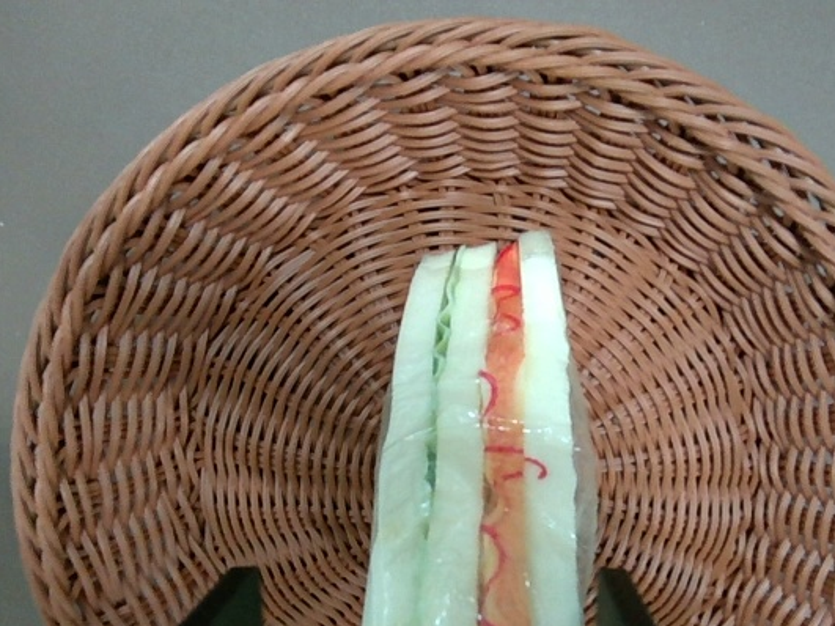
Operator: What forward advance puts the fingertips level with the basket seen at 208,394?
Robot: 3.1 inches.
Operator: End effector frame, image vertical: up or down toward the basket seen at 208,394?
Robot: Up.
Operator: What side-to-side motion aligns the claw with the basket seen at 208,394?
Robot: Left by 3.6 inches.
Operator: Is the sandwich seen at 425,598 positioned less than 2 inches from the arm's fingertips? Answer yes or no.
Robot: Yes.
